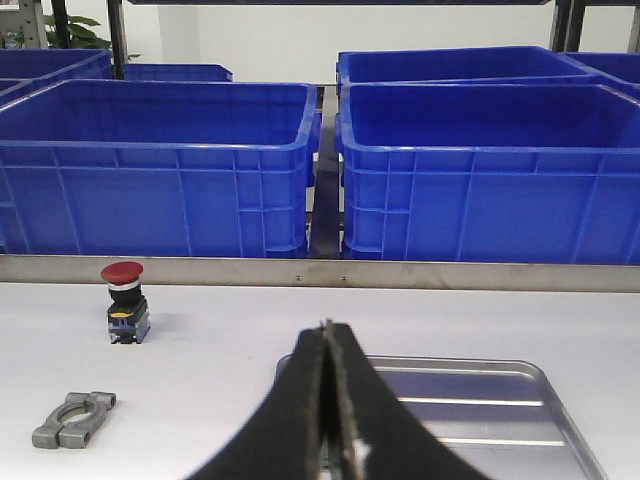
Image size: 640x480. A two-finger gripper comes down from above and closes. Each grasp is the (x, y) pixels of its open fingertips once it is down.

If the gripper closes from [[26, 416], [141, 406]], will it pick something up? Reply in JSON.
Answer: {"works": true}

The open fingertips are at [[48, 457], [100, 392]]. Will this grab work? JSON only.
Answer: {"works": true}

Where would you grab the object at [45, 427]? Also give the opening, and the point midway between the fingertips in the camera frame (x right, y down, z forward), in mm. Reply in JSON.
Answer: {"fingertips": [[39, 418], [115, 424]], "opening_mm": 62, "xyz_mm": [-186, 150, 385]}

